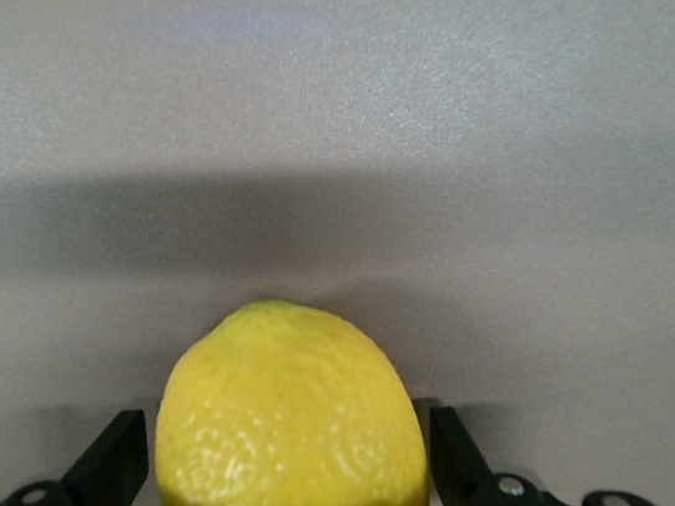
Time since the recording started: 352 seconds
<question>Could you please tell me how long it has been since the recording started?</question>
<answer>352 seconds</answer>
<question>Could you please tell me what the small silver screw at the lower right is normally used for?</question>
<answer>Fastening parts together</answer>
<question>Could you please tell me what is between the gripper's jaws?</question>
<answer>A lemon</answer>
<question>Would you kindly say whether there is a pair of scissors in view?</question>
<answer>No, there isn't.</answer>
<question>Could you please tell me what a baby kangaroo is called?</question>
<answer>A joey</answer>
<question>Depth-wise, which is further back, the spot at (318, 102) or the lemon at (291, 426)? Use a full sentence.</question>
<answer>Of the two, the spot at (318, 102) and the lemon at (291, 426), the farther is the spot at (318, 102).</answer>
